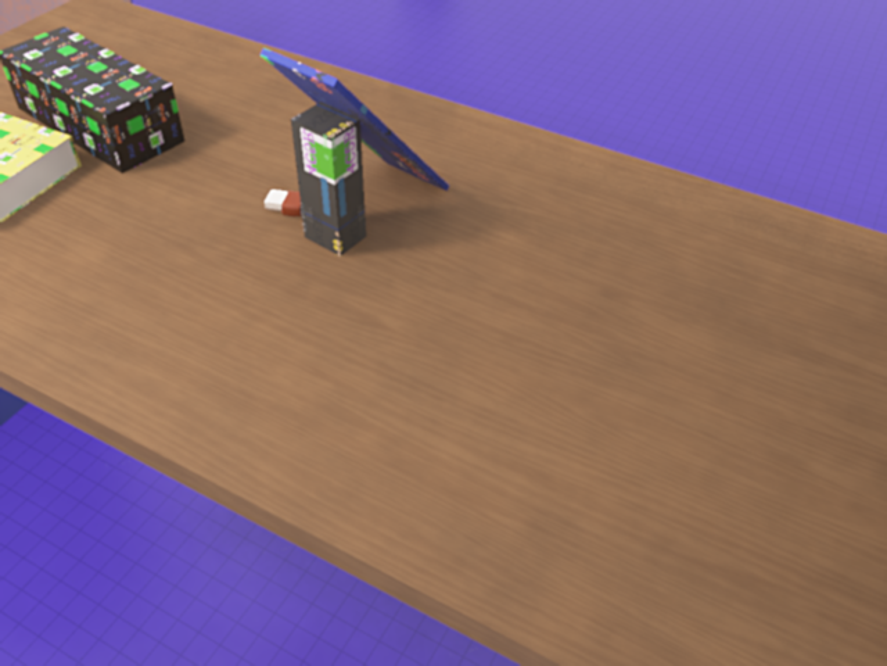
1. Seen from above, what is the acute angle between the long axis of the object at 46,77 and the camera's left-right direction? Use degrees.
39
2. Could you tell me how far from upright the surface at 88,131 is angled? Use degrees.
0
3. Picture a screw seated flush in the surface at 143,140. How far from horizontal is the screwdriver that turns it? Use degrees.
0
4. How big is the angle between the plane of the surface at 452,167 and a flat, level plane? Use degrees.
0
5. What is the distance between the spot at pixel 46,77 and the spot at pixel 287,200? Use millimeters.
272
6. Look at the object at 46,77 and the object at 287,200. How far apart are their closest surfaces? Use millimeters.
138
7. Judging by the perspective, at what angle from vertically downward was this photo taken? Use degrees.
45
